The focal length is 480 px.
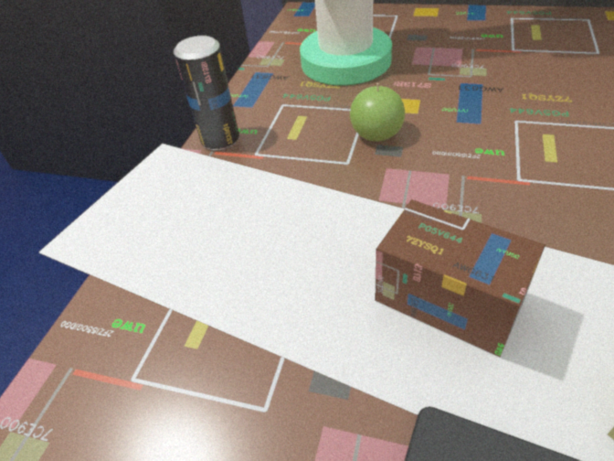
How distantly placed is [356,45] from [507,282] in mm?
477

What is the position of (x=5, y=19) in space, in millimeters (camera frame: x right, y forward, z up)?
(-874, 1411, 612)

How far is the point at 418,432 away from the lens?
355mm

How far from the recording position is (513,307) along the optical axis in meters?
0.351

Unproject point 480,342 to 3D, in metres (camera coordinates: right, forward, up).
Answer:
(0.144, 0.400, -0.093)

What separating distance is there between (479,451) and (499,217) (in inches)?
9.99

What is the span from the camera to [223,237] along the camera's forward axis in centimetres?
52.6

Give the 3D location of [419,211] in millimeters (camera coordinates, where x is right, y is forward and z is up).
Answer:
(99, 421, 16)

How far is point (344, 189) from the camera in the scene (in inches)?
22.19

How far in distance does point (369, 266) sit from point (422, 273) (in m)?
0.100

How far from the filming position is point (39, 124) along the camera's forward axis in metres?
1.697

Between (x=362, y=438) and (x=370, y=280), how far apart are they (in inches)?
5.93

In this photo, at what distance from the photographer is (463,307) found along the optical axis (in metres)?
0.383

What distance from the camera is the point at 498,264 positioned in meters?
0.373

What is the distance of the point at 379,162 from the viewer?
0.593 meters

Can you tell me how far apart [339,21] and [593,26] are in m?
0.440

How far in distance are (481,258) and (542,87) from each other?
16.55 inches

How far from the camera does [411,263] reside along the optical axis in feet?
1.259
